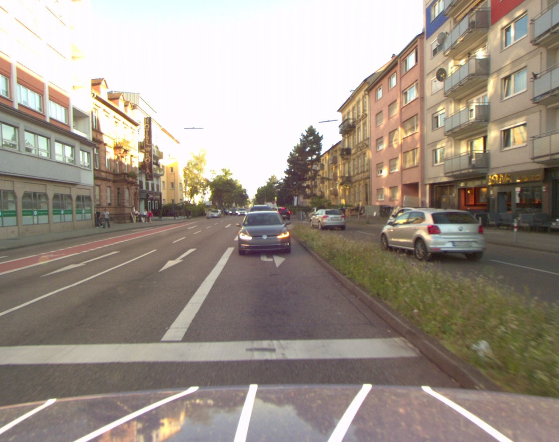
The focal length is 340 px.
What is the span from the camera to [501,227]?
2112 cm

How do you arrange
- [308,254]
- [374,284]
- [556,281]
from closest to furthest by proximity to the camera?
[374,284] → [556,281] → [308,254]

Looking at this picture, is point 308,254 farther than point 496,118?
No

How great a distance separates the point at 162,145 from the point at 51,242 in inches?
1572

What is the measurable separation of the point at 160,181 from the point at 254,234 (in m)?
47.6

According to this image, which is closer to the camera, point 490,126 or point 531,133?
point 531,133

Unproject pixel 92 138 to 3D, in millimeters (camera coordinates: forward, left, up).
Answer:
(30993, 18142, 7992)

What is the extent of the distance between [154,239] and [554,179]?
21074 millimetres

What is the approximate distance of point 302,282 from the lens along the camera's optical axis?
7636 millimetres

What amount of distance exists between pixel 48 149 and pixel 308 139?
1708 inches

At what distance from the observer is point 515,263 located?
10.1 meters

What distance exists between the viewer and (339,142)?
181ft

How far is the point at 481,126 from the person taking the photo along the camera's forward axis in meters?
21.4

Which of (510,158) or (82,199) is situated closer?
(510,158)

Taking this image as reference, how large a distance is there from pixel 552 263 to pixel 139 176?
43.7m

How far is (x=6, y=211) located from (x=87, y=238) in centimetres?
488

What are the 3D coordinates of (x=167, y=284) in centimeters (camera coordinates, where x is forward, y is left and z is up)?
(774, 268, -148)

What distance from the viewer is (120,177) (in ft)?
119

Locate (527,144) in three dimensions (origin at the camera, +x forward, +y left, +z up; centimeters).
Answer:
(1848, -1274, 396)

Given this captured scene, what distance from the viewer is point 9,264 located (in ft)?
38.7

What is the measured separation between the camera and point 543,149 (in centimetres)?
1658

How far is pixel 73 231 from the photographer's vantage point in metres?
26.0

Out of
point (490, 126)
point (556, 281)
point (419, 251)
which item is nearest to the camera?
point (556, 281)
